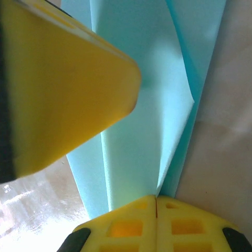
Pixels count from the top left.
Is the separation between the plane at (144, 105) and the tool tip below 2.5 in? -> yep
